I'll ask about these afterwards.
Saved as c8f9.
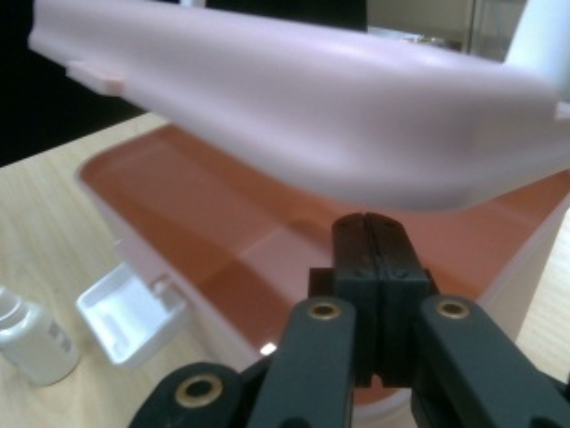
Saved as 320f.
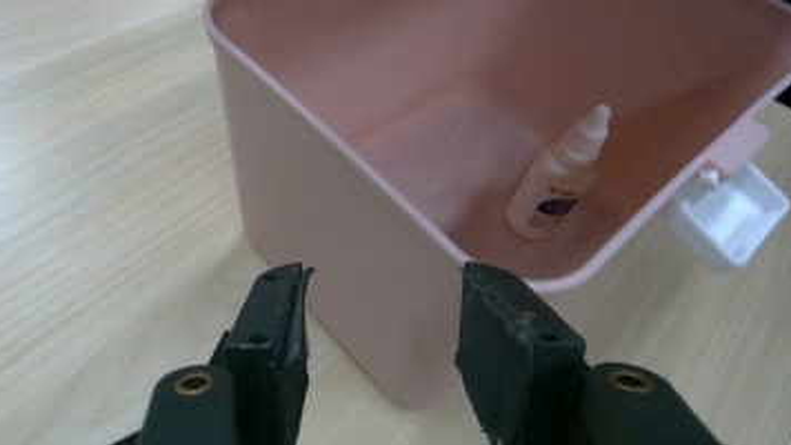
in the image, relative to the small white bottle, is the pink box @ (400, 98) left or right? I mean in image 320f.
Left

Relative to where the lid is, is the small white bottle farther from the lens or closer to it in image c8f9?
Farther

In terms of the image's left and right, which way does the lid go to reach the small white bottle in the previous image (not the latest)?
Left

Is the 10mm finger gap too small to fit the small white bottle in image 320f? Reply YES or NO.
YES

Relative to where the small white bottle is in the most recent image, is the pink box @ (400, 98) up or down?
Up

